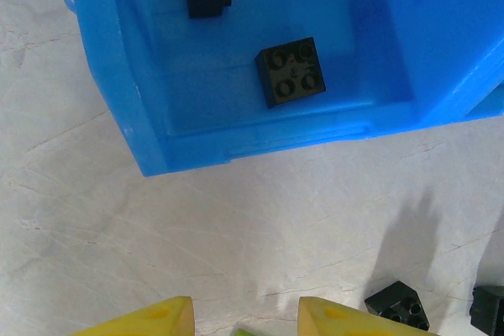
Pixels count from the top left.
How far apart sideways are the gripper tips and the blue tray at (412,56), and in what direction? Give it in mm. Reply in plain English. The arm's lateral step to align the jaws with the blue tray at (412,56) is 84mm right.
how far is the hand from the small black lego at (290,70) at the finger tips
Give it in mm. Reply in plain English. The gap between the jaw tips and the small black lego at (290,70) is about 146mm.
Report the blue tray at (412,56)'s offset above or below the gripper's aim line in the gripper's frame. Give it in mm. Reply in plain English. The gripper's vertical error to the blue tray at (412,56), expressed in its own frame, is 61mm up.
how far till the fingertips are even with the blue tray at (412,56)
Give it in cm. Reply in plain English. In the gripper's forward direction, the gap from the tips to the blue tray at (412,56) measures 10.7cm.
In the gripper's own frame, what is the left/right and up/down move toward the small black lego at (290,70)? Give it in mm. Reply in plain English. Aligning the claw with the small black lego at (290,70) in the tool frame takes 27mm right and 51mm up.
